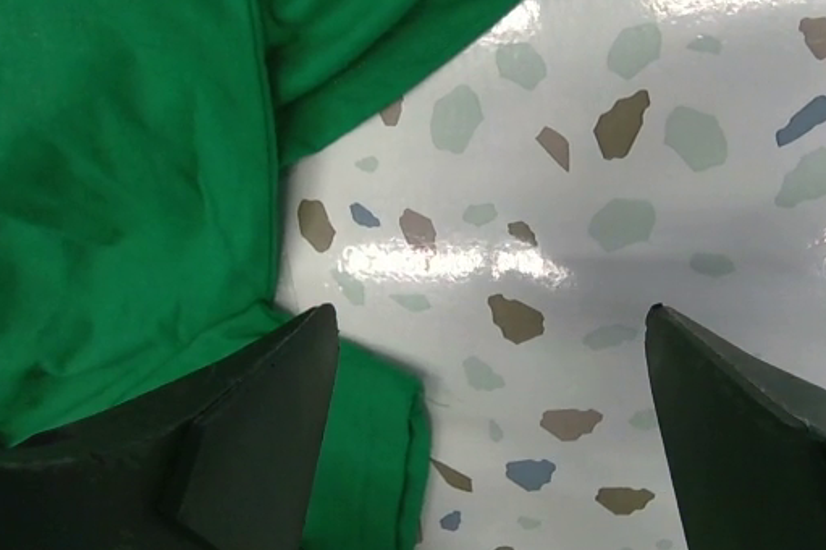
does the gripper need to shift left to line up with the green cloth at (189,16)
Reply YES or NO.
YES
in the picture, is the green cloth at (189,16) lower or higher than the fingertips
higher
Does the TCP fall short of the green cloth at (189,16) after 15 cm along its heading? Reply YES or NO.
NO
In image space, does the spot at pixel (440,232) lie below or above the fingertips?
above
